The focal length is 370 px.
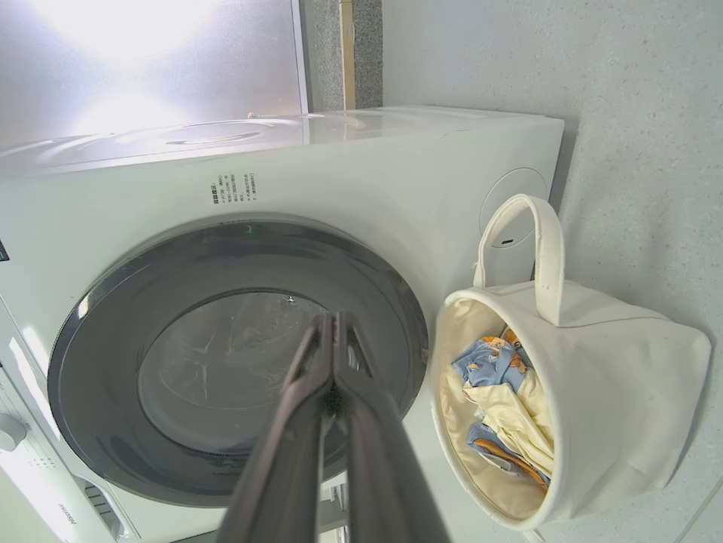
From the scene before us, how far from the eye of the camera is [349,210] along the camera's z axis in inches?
17.51

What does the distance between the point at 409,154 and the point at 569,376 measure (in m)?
0.28

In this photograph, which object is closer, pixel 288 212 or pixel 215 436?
pixel 288 212

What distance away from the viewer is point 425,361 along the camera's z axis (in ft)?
1.73

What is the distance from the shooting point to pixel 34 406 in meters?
0.43

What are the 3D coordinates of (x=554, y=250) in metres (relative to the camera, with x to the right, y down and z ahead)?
(0.180, -0.020, 0.361)

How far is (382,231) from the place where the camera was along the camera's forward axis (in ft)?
1.54

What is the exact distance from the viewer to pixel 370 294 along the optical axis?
45.4 centimetres

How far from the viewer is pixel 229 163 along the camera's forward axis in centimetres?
38.5

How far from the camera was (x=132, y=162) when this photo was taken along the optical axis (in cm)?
36.6

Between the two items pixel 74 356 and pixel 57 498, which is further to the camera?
pixel 57 498

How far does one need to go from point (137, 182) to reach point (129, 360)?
206 mm

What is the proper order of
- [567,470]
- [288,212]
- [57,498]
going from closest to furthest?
[567,470]
[288,212]
[57,498]

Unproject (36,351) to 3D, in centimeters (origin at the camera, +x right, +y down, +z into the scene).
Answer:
(-38.7, 9.5, 40.7)

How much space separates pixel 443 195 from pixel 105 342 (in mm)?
426

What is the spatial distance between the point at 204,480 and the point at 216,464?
2.7 cm

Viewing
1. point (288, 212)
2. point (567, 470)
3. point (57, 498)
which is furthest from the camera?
point (57, 498)

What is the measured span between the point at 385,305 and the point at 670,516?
0.41 meters

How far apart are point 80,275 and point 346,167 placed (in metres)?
0.32

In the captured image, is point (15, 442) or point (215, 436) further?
point (215, 436)

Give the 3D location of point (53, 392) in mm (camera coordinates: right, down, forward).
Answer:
(-345, 136, 384)

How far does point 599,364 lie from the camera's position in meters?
0.37

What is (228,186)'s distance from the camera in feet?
1.29
